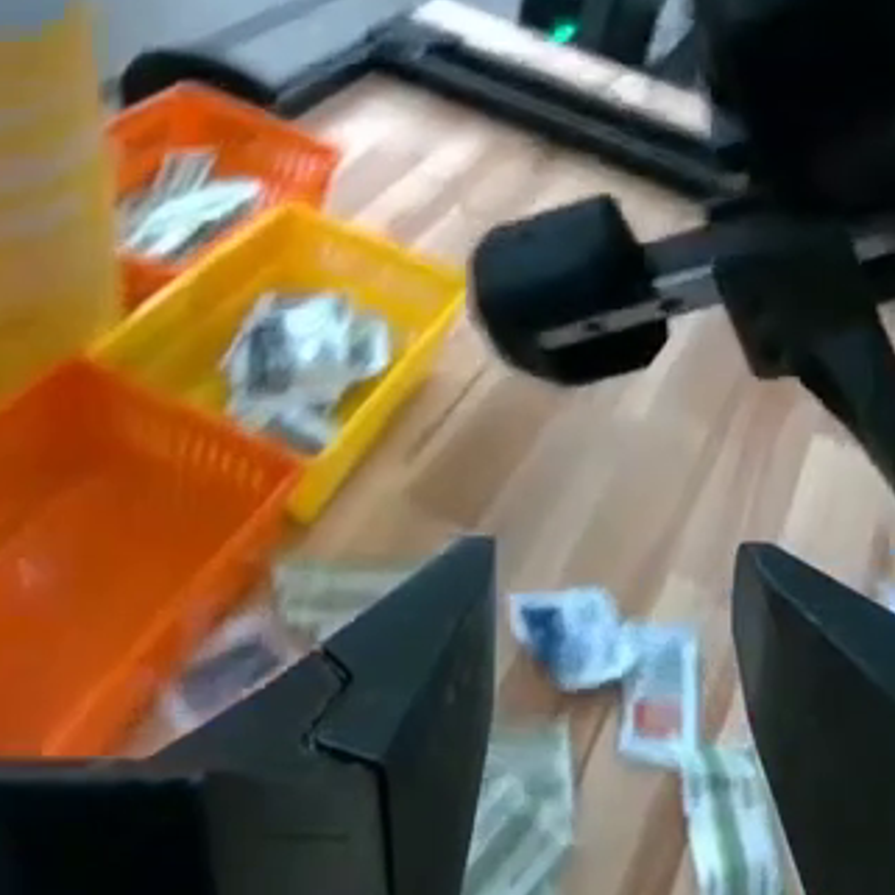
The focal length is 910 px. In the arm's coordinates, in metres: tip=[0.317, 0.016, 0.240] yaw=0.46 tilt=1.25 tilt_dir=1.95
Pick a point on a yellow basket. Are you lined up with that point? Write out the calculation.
Yellow basket: at (299, 252)
Where the gripper would land if it went straight down: below the picture
Offset right in the picture ≈ -0.099 m
Offset up in the picture ≈ 0.358 m
Picture right, in the arm's axes = (cos(yaw), sin(yaw)) = (cos(0.46), sin(0.46)) = (0.896, 0.444)
Picture up, in the arm's axes = (-sin(yaw), cos(yaw)) = (-0.444, 0.896)
Move = offset right · picture right + offset up · picture up = -0.099 · (0.896, 0.444) + 0.358 · (-0.444, 0.896) = (-0.248, 0.277) m
New position = tip + move = (0.317, 0.016) + (-0.248, 0.277) = (0.069, 0.293) m
Length of the move = √((-0.248)² + 0.277²) = 0.372 m
Lined up (within 0.02 m)? 0.372 ≥ 0.02, so no
